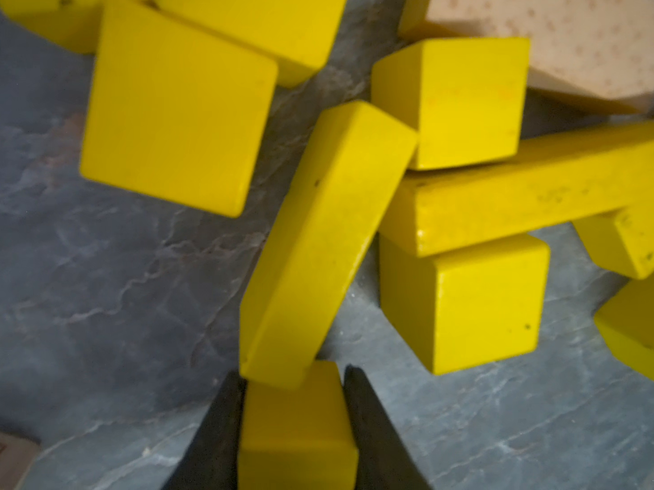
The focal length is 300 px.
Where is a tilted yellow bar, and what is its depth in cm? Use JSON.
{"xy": [322, 242], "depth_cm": 6.2}
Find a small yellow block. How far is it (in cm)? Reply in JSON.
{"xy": [295, 436], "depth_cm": 6.9}
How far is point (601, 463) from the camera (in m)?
0.150
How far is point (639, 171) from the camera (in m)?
0.071
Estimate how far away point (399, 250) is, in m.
0.086
